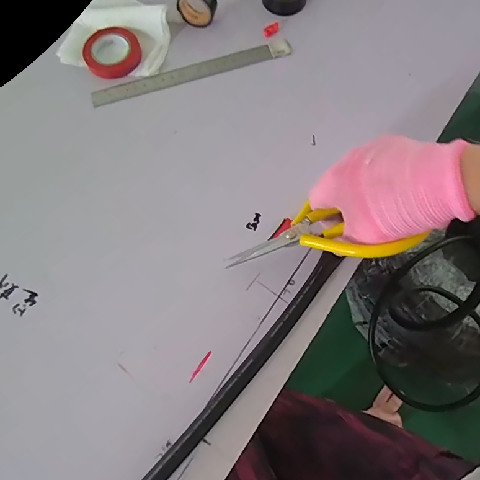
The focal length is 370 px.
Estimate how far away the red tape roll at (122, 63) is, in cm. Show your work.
Edges: (82, 53), (141, 53)
Physical span ≈ 6.4 cm
Span in pixels = 141 − 82 = 59 px
Distance from the camera = focal length × physical span ÷ span in pixels = 370 × 6.4 ÷ 59 = 40.1 cm
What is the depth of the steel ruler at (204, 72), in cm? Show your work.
Edges: (92, 101), (290, 44)
Physical span ≈ 22.3 cm
Span in pixels = √((290 − 92)² + (101 − 44)²) = 206 px
Distance from the camera = focal length × physical span ÷ span in pixels = 370 × 22.3 ÷ 206 = 40.1 cm
